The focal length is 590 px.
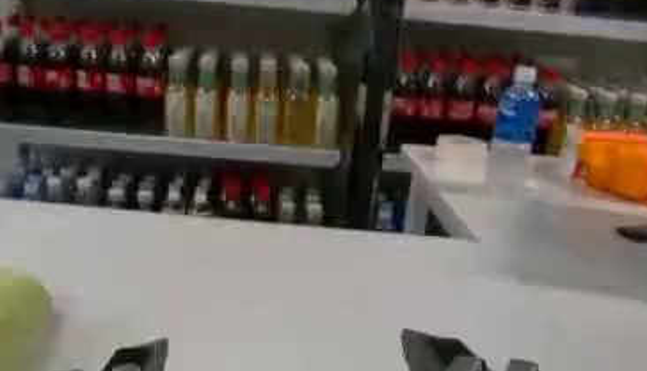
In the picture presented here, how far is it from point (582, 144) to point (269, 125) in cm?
68.2

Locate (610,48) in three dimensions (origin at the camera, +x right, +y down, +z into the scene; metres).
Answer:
(0.817, -0.388, 1.782)

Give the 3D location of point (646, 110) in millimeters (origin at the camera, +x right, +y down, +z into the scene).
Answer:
(803, -183, 1552)

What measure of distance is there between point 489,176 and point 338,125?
0.53 m

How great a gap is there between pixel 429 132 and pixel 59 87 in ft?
2.96

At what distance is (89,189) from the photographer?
4.707 feet

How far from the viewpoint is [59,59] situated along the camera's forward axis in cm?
136.0

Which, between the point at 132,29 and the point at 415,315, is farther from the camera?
the point at 132,29

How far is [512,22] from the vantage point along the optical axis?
4.760ft

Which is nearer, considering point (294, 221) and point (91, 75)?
point (91, 75)

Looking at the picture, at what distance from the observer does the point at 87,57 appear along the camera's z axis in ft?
4.49

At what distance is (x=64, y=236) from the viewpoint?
618 millimetres

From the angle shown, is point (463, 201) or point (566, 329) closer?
point (566, 329)

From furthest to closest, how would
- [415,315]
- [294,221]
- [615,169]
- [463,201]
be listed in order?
[294,221], [615,169], [463,201], [415,315]

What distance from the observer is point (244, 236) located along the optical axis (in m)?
0.68

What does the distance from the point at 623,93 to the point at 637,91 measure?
0.182ft

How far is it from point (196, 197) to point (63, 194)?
331mm

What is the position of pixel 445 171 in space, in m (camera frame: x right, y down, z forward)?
(0.224, -0.024, 1.127)

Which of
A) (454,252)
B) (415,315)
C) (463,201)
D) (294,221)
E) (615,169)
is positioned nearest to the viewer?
(415,315)

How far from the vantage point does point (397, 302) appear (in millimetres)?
571

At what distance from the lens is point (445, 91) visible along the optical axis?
4.852 feet

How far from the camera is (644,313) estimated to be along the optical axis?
24.21 inches

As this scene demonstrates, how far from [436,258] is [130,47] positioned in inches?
39.57
